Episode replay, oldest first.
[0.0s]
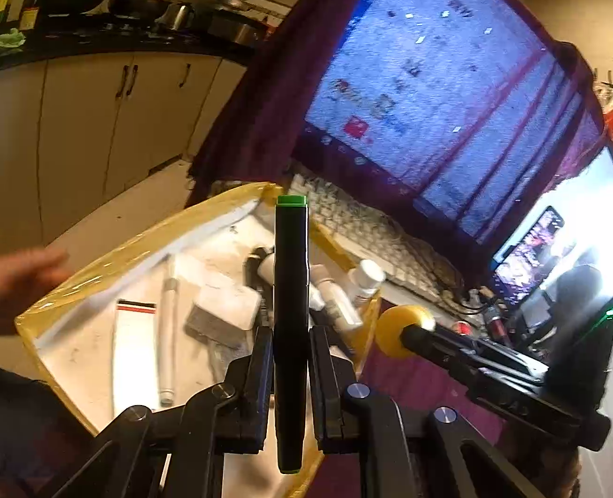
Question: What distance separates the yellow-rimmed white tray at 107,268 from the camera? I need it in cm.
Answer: 15.3 cm

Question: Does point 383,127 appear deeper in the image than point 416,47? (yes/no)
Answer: Yes

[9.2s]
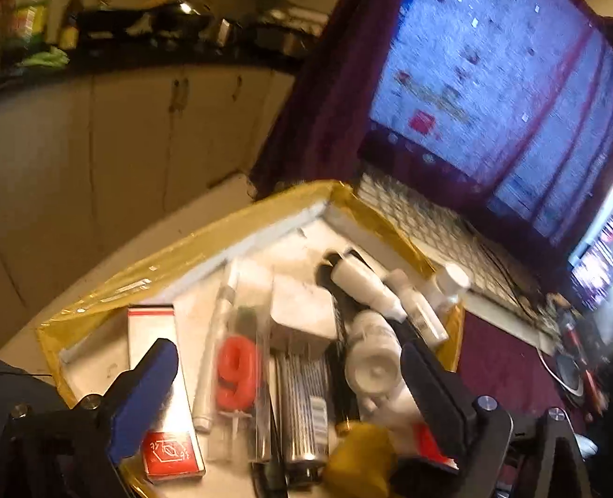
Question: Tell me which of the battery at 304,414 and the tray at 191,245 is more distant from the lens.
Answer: The tray

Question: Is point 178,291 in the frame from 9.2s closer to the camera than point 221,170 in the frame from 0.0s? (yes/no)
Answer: Yes

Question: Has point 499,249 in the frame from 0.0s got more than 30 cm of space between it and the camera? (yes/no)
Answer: Yes

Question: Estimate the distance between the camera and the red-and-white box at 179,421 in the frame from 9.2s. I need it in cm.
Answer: 10.2 cm

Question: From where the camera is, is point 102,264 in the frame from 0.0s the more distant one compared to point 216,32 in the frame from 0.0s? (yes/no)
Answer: No

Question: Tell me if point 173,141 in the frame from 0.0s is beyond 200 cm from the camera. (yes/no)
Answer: No

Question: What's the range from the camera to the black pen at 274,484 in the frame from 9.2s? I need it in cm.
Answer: 10.6 cm

